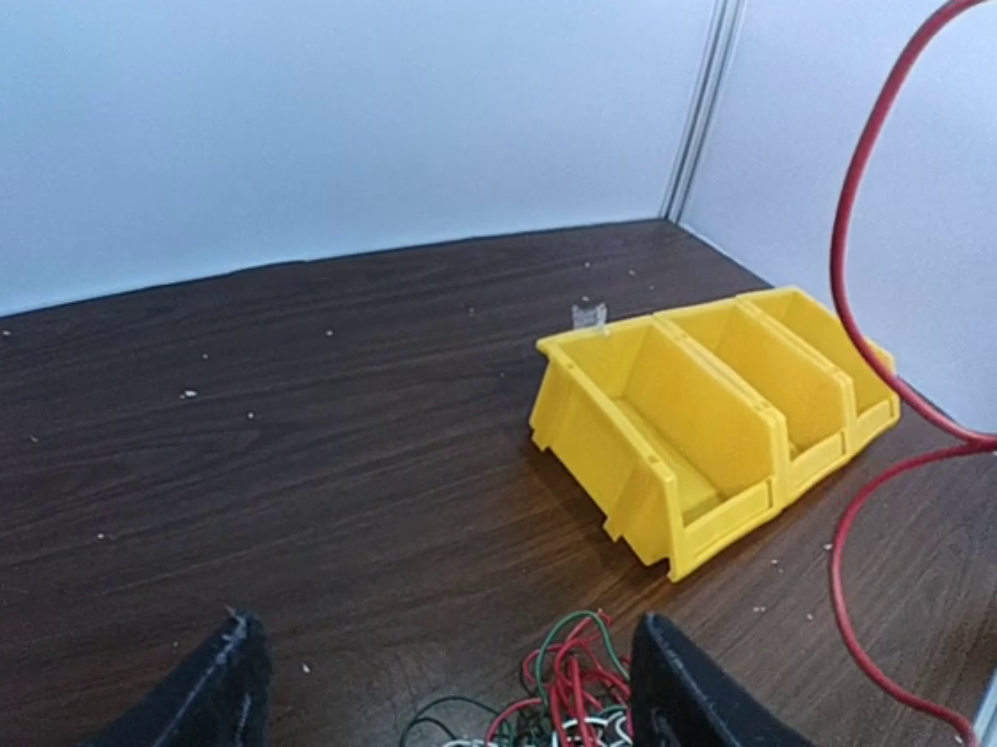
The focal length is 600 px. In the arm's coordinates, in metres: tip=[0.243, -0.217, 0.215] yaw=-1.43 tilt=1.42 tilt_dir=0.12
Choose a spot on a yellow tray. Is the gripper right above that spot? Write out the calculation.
Yellow tray: pixel (699, 417)
Going straight down, the gripper lands: below the picture
Gap right in the picture ≈ 0.212 m
Gap up in the picture ≈ 0.274 m
Picture right, in the arm's axes = (cos(yaw), sin(yaw)) = (cos(-1.43), sin(-1.43)) = (0.140, -0.990)
Picture up, in the arm's axes = (-sin(yaw), cos(yaw)) = (0.990, 0.140)
Move = gap right × picture right + gap up × picture up = 0.212 × (0.140, -0.990) + 0.274 × (0.990, 0.140) = (0.301, -0.172) m
Goal = tip + move = (0.243, -0.217) + (0.301, -0.172) = (0.544, -0.389) m
Distance to move = √(0.301² + (-0.172)²) = 0.347 m
Lined up (within 0.02 m)? 0.347 ≥ 0.02, so no
